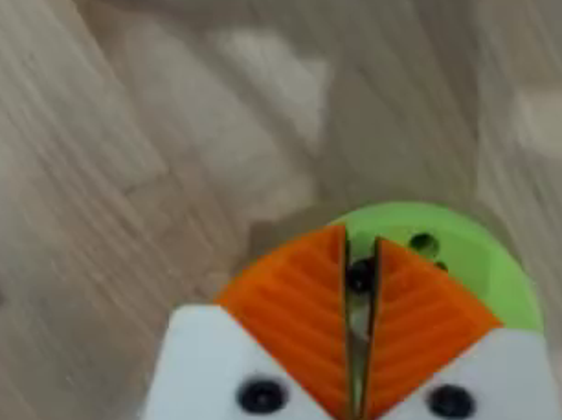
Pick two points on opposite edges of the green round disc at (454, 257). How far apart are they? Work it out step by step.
Real size ≈ 6.1 cm
Edge pixels: (349, 212), (535, 292)
Size in pixels = √((535 - 349)² + (292 - 212)²) = 202 px
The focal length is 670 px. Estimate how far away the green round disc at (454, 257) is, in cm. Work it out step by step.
Distance = focal length × real size / size in pixels = 670 × 6.1 / 202 = 20.2 cm
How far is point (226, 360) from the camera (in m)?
0.145
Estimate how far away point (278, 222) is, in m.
0.225
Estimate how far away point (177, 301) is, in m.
0.232
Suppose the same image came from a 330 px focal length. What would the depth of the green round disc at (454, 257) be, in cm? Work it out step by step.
Distance = focal length × real size / size in pixels = 330 × 6.1 / 202 = 10.0 cm
